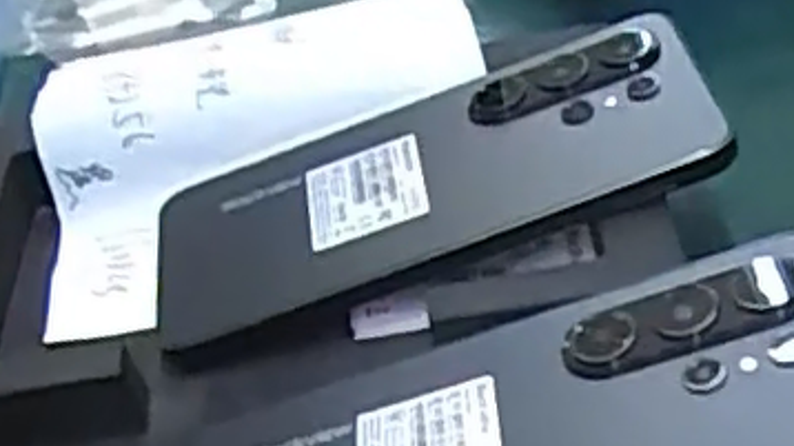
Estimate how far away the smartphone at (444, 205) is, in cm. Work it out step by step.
Edges: (160, 277), (707, 83)
Real size across the line of sight ≈ 16.9 cm
Size in pixels = √((707 - 160)² + (277 - 83)²) = 580 px
Focal length ≈ 1310 px
Depth = focal length × real size / size in pixels = 1310 × 16.9 / 580 = 38.2 cm
